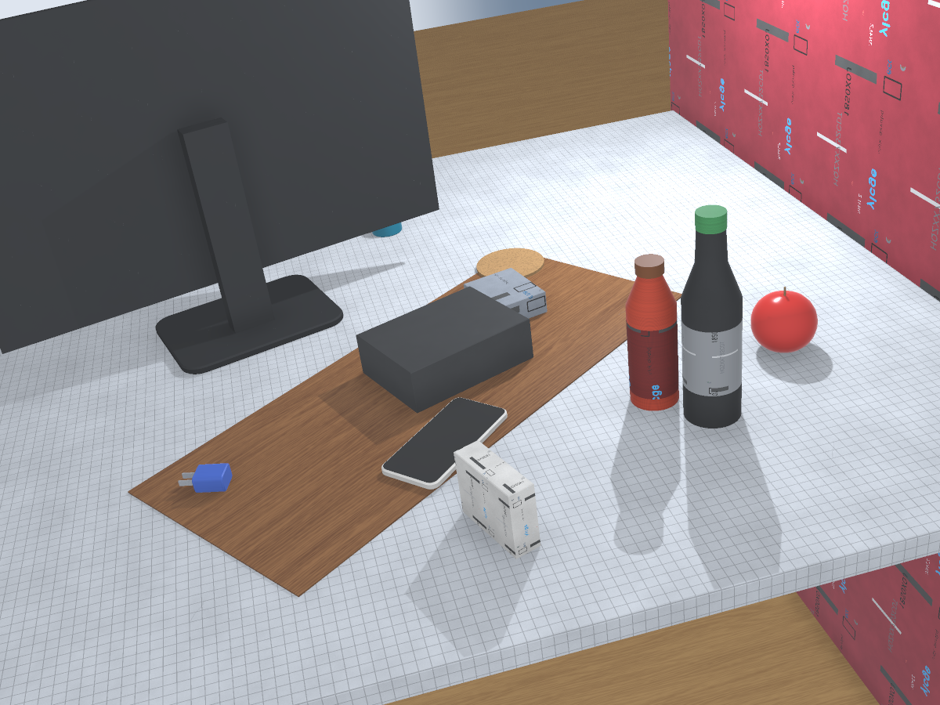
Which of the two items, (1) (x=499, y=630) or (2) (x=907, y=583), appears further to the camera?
(2) (x=907, y=583)

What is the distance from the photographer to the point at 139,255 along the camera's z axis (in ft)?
4.369

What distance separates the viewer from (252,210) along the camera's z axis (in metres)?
1.381

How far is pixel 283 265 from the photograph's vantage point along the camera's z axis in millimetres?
1596

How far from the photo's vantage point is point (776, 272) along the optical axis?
1398mm

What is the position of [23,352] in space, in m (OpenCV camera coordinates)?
(-0.597, -0.001, 1.457)

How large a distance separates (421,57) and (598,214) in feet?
12.319

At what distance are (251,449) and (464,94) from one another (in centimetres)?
360.3

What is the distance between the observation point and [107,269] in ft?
4.329

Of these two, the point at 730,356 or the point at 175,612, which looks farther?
the point at 730,356

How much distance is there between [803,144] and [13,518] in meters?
1.122

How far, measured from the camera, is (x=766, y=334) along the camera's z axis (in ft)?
3.953

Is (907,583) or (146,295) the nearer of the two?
(146,295)

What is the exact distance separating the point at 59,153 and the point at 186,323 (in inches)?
11.68

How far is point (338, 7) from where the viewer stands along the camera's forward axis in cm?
132.9

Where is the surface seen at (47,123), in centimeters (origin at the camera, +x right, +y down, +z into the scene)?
(-47.3, -25.7, 121.9)

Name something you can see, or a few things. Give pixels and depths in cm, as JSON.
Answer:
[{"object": "bottle", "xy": [652, 337], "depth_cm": 111.8}]

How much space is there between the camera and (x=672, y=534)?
3.260 feet
